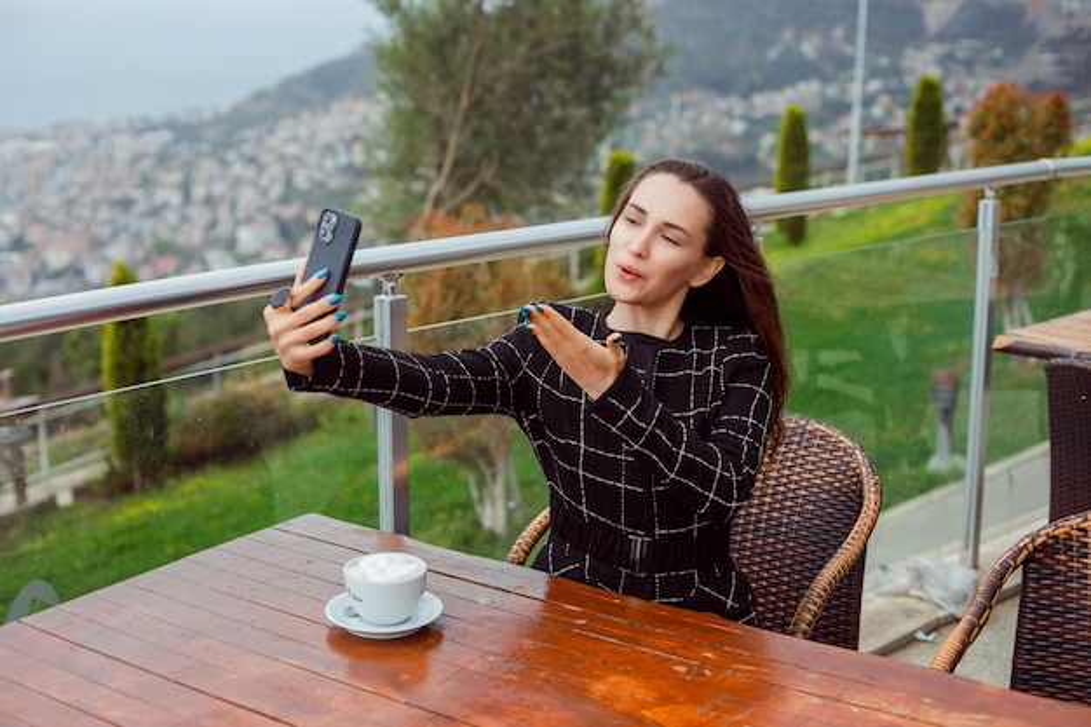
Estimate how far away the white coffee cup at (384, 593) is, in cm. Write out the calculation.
Edge pixels: (343, 583), (426, 583)
True span ≈ 10.0 cm
Apparent span = 426 - 343 = 83 px
Focal length ≈ 1270 px
Depth = focal length · true span / apparent span = 1270 · 10.0 / 83 = 153.0 cm
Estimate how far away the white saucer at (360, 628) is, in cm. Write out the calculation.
Edge pixels: (324, 614), (443, 612)
True span ≈ 14.5 cm
Apparent span = √((443 - 324)² + (614 - 612)²) = 119 px
Depth = focal length · true span / apparent span = 1270 · 14.5 / 119 = 154.7 cm
